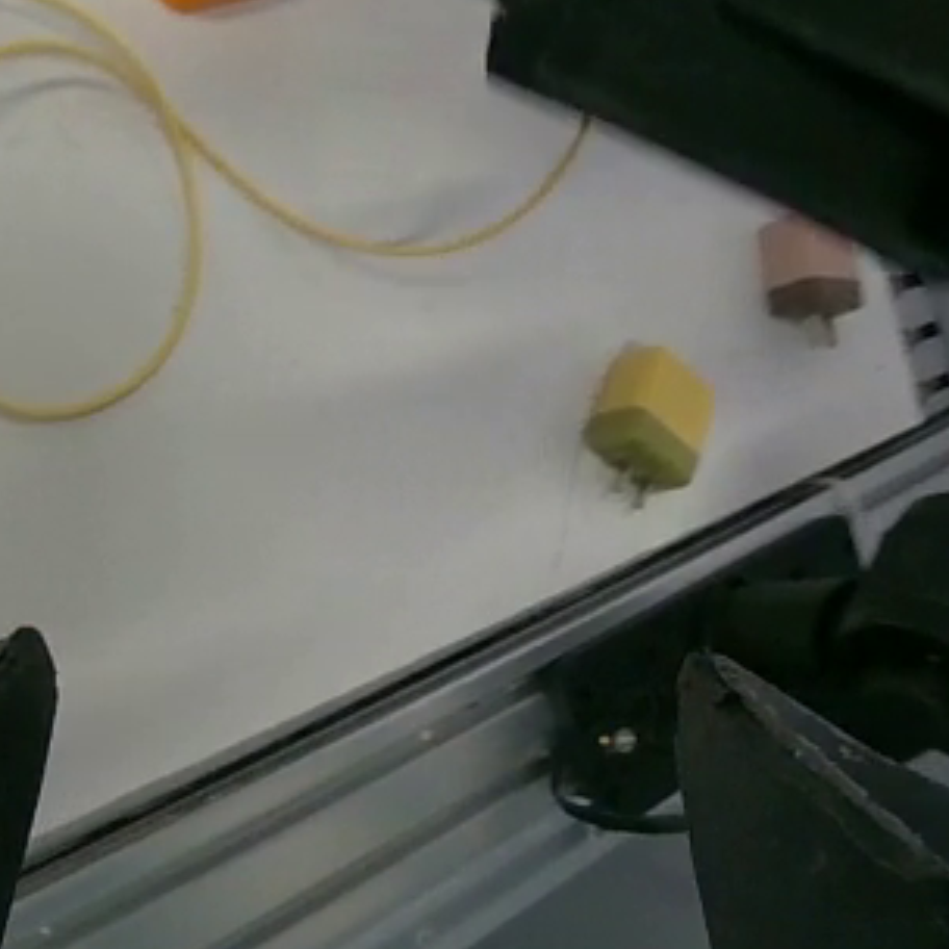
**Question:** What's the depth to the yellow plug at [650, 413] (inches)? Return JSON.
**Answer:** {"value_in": 19}

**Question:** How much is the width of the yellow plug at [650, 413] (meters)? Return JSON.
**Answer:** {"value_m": 0.05}

